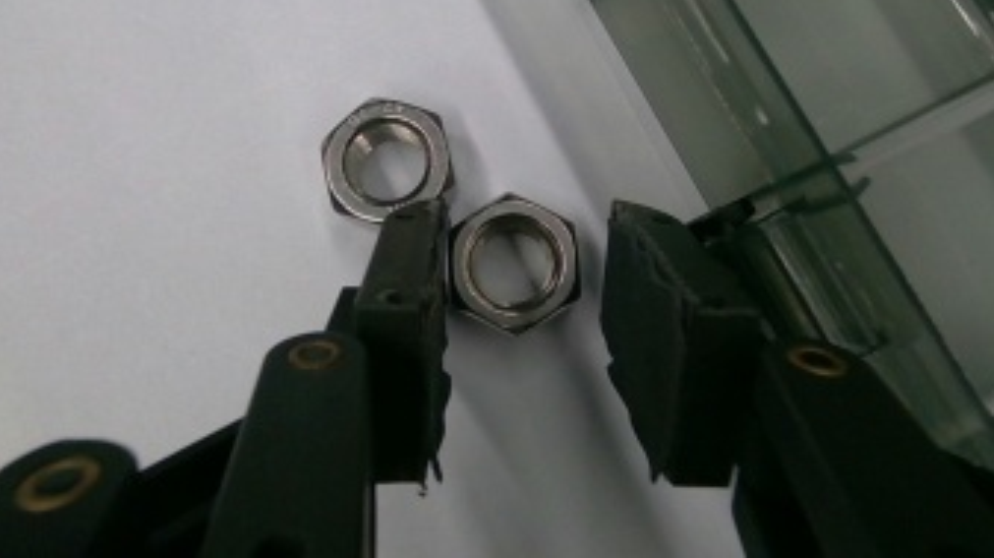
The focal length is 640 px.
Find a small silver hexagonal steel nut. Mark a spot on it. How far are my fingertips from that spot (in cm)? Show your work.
Where the fingertips would meet: pixel (512, 241), depth ≈ 11.2 cm
Small silver hexagonal steel nut: pixel (387, 122), depth ≈ 10.8 cm
Forward = object depth - fingertip depth = 10.8 - 11.2 = -0.4 cm
Right of the fingertips ≈ -2.1 cm
Down from the fingertips ≈ -2.0 cm
Total distance = √(forward² + right² + down²) = √((-0.4)² + (-2.1)² + (-2.0)²) = 2.9 cm
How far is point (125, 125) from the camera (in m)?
0.119
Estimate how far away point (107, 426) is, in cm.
11.0
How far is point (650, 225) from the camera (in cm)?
8.4
